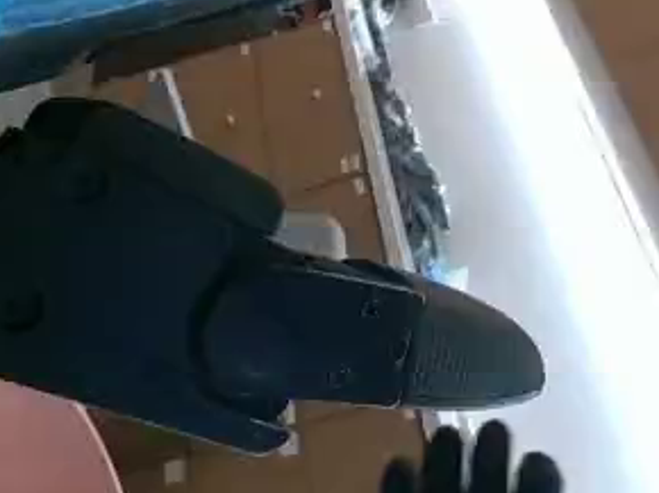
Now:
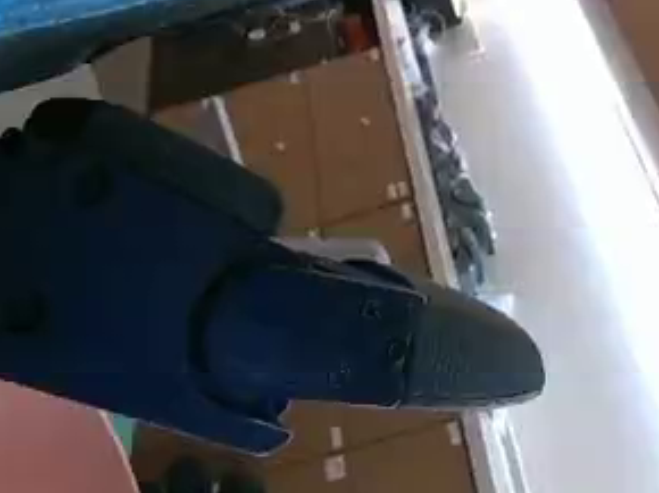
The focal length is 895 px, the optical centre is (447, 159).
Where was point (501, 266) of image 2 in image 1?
[454, 240]
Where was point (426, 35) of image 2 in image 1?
[378, 6]
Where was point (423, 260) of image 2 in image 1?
[378, 234]
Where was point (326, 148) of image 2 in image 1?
[277, 122]
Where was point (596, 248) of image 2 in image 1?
[550, 222]
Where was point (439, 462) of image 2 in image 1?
[394, 437]
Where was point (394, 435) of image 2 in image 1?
[348, 411]
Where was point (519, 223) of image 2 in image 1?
[472, 197]
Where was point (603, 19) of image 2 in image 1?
out of view
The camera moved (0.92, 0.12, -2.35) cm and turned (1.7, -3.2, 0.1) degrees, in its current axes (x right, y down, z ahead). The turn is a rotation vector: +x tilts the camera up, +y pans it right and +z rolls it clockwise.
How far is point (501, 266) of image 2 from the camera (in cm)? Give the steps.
Same point in image 1: (454, 240)
Lens distortion: small
Without the rotation = (454, 240) rotated by (-1.7, 3.2, -0.1) degrees = (504, 267)
Parallax in x = 504 - 501 = 3 px, too small to triangulate
Estimated depth ≈ 268.2 cm
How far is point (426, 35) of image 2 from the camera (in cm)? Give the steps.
Same point in image 1: (378, 6)
Lens distortion: small
Without the rotation = (378, 6) rotated by (-1.7, 3.2, -0.1) degrees = (428, 34)
Parallax in x = 428 - 426 = 2 px, too small to triangulate
Estimated depth ≈ 341.4 cm
